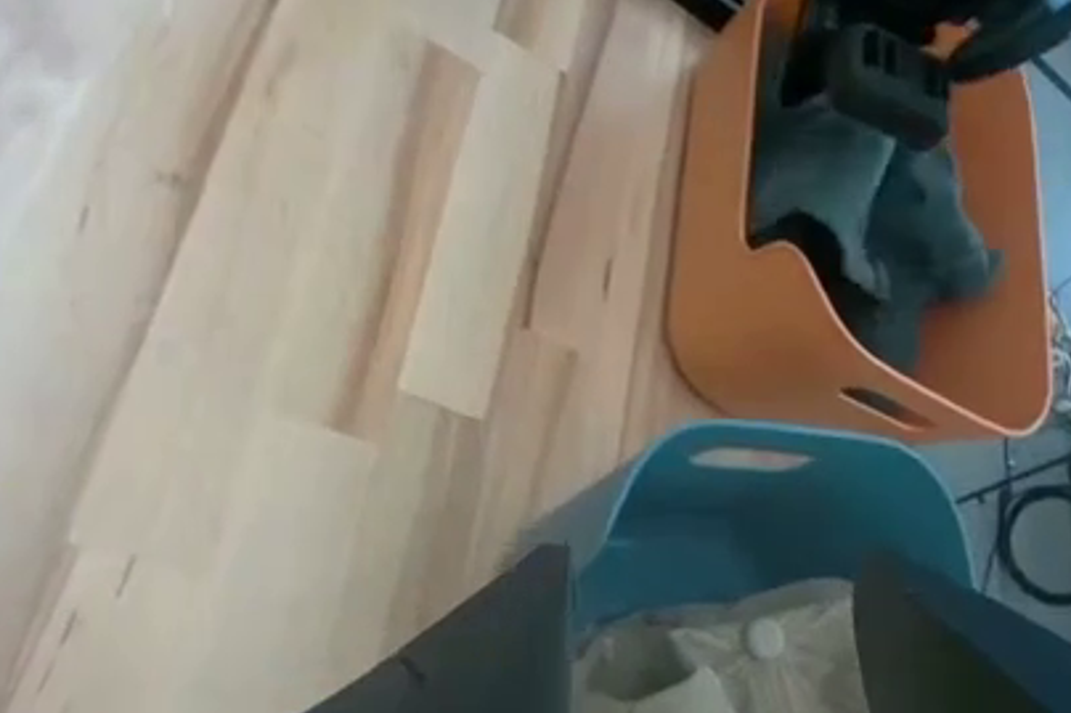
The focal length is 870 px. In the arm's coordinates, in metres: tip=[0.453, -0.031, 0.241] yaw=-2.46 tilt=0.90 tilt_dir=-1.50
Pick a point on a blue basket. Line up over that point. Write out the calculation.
Blue basket: pixel (693, 531)
Going straight down, the gripper lands at: (254, 679)
Error right in the picture ≈ 0.191 m
Error up in the picture ≈ 0.077 m
Picture right, in the arm's axes = (cos(yaw), sin(yaw)) = (cos(-2.46), sin(-2.46)) = (-0.777, -0.630)
Picture up, in the arm's axes = (-sin(yaw), cos(yaw)) = (0.630, -0.777)
Move = error right · picture right + error up · picture up = 0.191 · (-0.777, -0.630) + 0.077 · (0.630, -0.777) = (-0.100, -0.180) m
New position = tip + move = (0.453, -0.031) + (-0.100, -0.180) = (0.353, -0.211) m
Distance to move = √((-0.100)² + (-0.180)²) = 0.206 m
Lined up before moving (within 0.02 m)? 0.206 ≥ 0.02, so no
